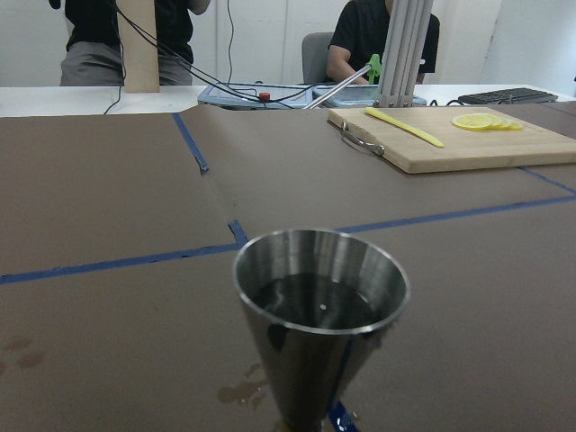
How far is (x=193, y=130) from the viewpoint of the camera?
589 mm

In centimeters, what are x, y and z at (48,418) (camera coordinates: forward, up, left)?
(19.7, -9.5, 11.4)

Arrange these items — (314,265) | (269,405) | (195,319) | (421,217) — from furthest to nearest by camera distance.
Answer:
(421,217), (195,319), (269,405), (314,265)

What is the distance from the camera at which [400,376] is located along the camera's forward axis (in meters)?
0.23

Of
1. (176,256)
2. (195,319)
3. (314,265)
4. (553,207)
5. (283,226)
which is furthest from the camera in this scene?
(553,207)

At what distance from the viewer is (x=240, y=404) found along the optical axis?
0.21 meters

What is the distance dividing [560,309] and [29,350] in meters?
0.34

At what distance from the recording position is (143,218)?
368 mm

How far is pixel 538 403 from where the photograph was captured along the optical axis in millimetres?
224

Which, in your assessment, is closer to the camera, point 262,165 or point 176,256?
point 176,256

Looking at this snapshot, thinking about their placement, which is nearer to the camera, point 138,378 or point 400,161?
point 138,378

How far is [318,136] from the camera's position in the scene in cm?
60.7

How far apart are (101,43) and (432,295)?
4.785ft

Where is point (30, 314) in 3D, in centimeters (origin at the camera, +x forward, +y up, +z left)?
(25.5, -5.9, 15.8)

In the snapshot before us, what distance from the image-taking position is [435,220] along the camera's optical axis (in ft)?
1.33

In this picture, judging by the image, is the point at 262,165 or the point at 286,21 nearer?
the point at 262,165

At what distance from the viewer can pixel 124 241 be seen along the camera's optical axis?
13.11 inches

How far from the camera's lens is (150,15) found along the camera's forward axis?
43.83 inches

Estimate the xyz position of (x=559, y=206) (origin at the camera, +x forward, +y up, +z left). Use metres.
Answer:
(0.452, 0.013, -0.293)

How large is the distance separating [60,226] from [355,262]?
29.2 cm

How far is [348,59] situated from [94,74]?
1056mm

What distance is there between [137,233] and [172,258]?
0.05 meters

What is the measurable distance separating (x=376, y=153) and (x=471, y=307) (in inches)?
11.61
